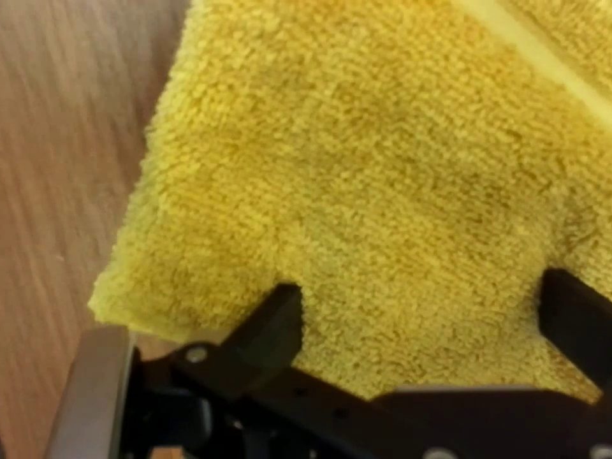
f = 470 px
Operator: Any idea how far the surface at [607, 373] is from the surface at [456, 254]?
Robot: Just about 2.0 inches.
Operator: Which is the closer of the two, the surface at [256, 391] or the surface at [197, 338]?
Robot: The surface at [256, 391] is nearer.
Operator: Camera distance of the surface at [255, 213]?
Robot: I'd estimate 5.6 inches.
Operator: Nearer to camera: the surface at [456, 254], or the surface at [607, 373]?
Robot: I'd say the surface at [607, 373].
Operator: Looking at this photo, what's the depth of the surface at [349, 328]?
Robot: 6.0 inches or so.
